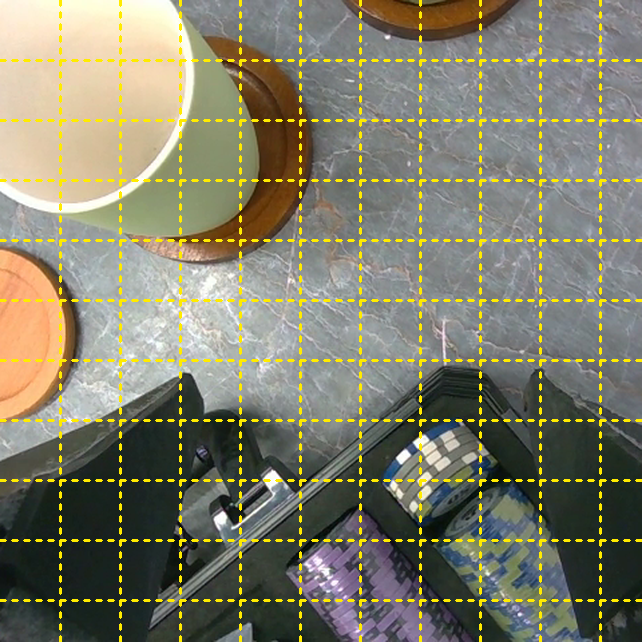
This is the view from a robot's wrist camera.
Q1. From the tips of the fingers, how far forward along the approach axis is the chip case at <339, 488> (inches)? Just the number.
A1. 0.5

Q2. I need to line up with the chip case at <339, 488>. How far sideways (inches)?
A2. 0.4 to the left

